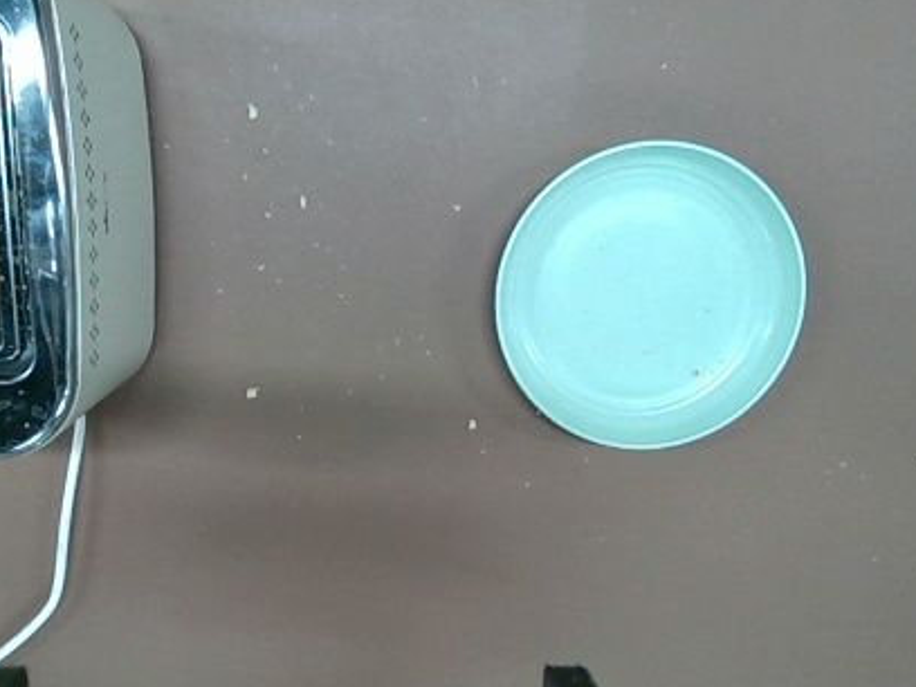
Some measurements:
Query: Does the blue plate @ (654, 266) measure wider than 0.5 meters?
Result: Nope
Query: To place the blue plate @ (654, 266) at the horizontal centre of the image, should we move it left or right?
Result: Left
